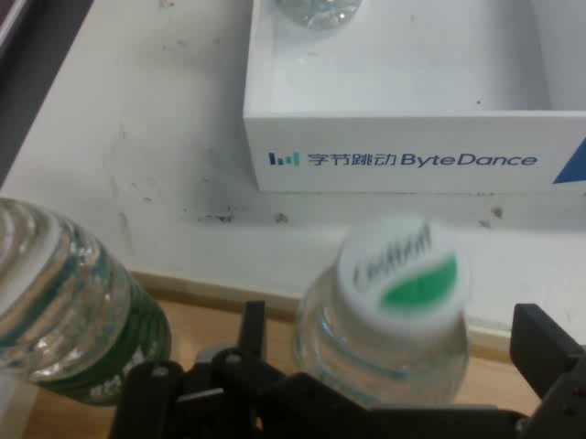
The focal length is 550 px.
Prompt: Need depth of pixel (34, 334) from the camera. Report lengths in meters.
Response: Pixel (34, 334) sits about 0.183 meters away.

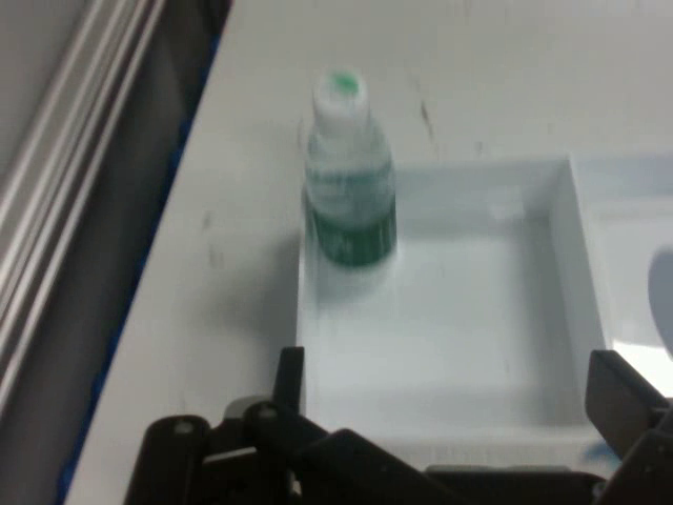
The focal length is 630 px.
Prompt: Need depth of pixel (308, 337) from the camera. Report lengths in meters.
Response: Pixel (308, 337) sits about 0.441 meters away.

